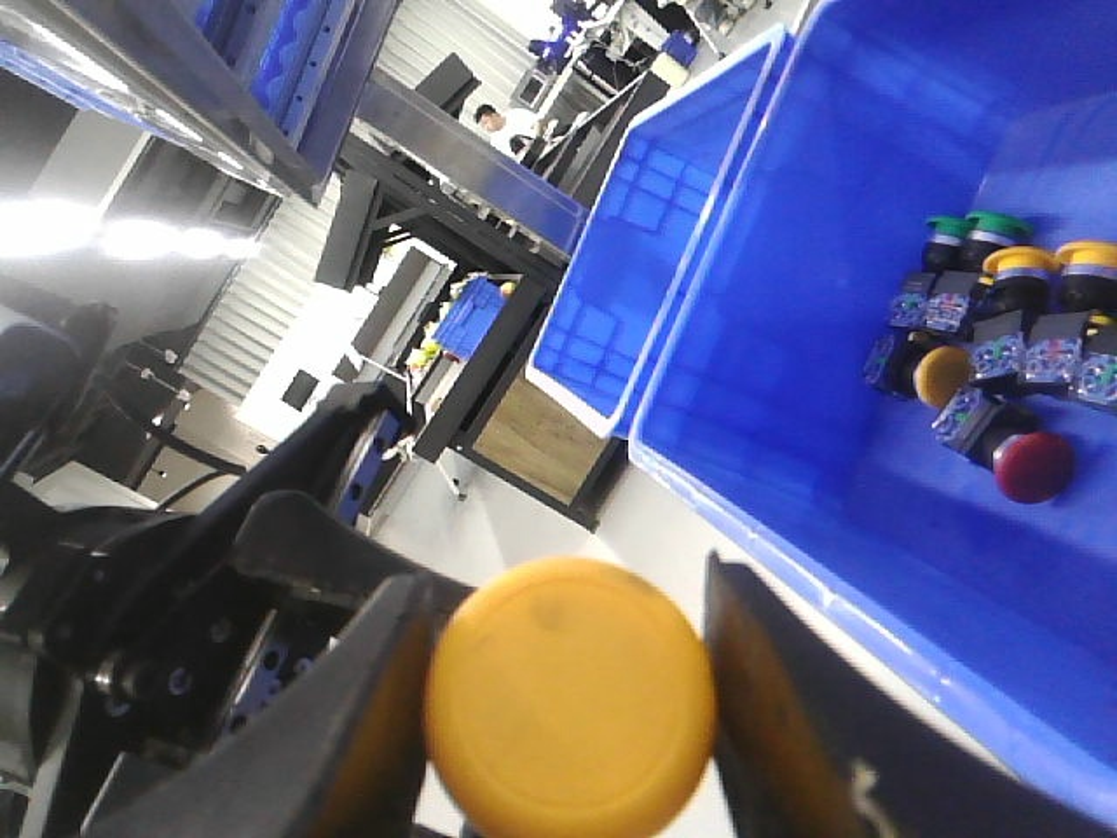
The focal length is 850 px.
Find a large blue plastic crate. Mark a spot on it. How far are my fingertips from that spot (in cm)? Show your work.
Where the fingertips would meet: at (569, 633), depth ≈ 11.7 cm
Large blue plastic crate: at (625, 280), depth ≈ 95.9 cm
Ahead = object depth - fingertip depth = 95.9 - 11.7 = 84.2 cm
Right of the fingertips ≈ 6.8 cm
Down from the fingertips ≈ -16.7 cm
Total distance = √(ahead² + right² + down²) = √(84.2² + 6.8² + (-16.7)²) = 86.1 cm
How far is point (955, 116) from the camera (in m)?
0.571
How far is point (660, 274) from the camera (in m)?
0.960
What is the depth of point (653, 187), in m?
0.947
